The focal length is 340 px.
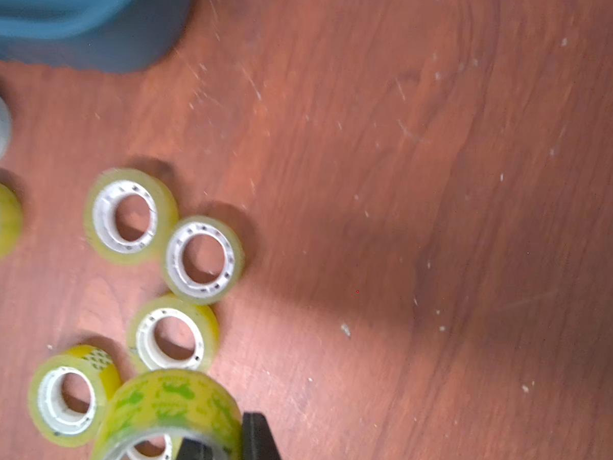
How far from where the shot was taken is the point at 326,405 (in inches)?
7.30

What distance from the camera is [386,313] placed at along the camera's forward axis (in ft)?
0.616

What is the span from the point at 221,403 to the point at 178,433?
0.044ft

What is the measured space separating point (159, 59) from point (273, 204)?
97 millimetres

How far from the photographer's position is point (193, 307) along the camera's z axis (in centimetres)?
16.6

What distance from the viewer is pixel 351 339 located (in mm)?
187

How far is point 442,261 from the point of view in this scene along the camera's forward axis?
190 mm

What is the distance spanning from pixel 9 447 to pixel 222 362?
0.148 meters

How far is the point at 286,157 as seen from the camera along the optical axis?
186mm

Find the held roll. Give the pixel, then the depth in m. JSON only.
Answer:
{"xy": [174, 401], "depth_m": 0.076}

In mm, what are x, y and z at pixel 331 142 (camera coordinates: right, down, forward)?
(11, -42, 188)

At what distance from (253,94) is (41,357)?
19.1 centimetres

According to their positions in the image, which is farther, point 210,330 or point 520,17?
point 520,17

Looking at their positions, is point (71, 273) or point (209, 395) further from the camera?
point (71, 273)

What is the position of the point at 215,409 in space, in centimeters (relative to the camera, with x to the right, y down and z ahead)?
(-2.3, 4.1, 8.0)

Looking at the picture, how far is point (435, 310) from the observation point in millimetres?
189

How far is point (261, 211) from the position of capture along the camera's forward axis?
185mm
